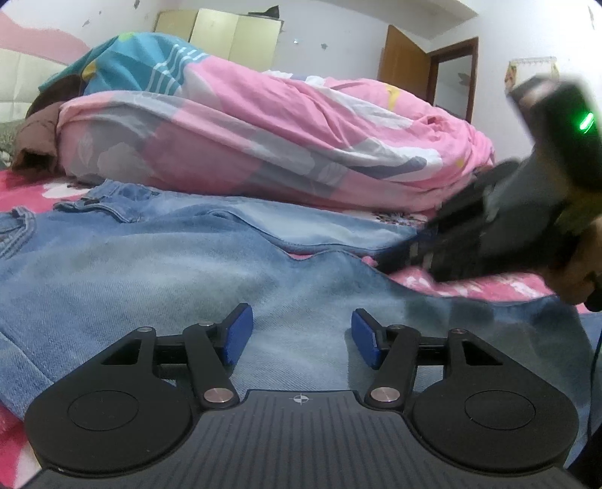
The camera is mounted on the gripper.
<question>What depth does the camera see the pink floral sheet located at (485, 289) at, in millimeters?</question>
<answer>257 millimeters.</answer>
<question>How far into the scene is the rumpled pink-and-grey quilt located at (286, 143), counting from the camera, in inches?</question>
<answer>17.6 inches.</answer>
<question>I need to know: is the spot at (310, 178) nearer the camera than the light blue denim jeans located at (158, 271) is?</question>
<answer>Nope.</answer>
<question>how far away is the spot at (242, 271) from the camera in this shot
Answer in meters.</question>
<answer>0.176 meters.</answer>
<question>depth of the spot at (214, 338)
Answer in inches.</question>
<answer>3.8 inches.</answer>
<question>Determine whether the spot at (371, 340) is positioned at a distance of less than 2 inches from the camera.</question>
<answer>Nope.</answer>
